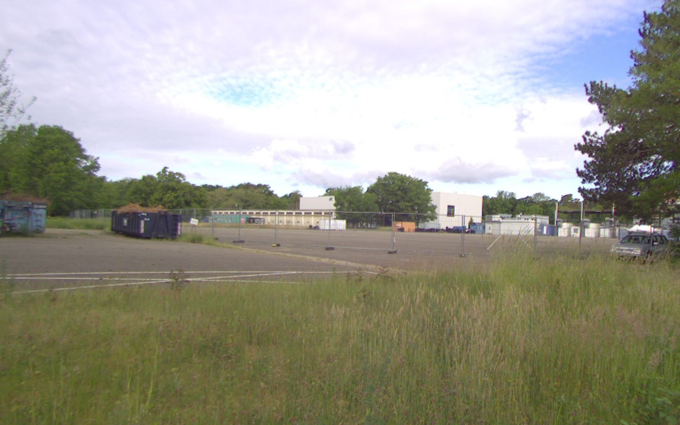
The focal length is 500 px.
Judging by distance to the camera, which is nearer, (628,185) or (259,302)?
(259,302)

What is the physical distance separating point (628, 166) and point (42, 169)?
68.3 meters

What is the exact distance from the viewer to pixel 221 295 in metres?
6.37

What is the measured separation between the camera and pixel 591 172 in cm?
3036

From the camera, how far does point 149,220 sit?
30.6 meters

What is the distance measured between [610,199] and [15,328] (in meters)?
28.5

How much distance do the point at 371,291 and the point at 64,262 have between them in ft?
29.4

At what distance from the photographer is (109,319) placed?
17.6ft

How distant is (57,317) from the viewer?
214 inches

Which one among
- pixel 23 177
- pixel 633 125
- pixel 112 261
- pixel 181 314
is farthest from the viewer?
pixel 23 177

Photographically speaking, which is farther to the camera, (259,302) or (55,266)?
(55,266)

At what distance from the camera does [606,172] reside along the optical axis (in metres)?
27.2

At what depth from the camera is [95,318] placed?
5190 millimetres

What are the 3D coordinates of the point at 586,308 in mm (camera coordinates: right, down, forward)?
(2866, 1073, 5564)

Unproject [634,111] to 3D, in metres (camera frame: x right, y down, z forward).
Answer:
(13.90, -4.59, 22.80)

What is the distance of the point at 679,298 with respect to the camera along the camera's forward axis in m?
6.13

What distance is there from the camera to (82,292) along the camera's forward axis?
727cm

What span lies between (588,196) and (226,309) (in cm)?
2853

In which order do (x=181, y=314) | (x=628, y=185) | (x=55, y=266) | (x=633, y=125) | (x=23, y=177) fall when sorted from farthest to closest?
(x=23, y=177) > (x=628, y=185) > (x=633, y=125) > (x=55, y=266) > (x=181, y=314)

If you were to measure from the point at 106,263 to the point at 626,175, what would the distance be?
26.0 metres

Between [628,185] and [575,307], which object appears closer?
[575,307]

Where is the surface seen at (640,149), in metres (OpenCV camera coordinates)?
(16.51, -3.32, 26.41)

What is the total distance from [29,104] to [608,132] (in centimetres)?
2808
